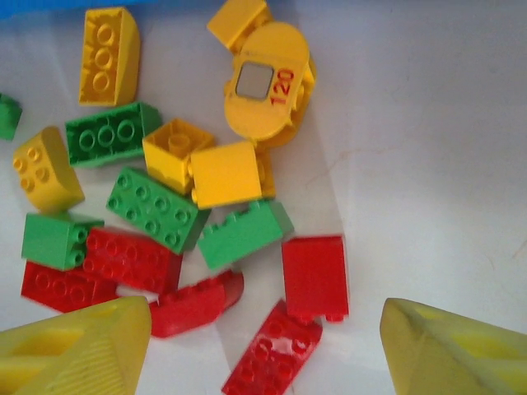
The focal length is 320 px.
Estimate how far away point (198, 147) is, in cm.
19.7
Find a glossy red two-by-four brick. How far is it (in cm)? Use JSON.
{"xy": [72, 290], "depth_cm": 22.2}
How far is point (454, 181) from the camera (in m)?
0.17
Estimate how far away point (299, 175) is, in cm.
19.9
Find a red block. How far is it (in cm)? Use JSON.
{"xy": [315, 281], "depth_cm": 16.4}
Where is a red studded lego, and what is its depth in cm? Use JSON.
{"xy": [128, 258], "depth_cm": 20.6}
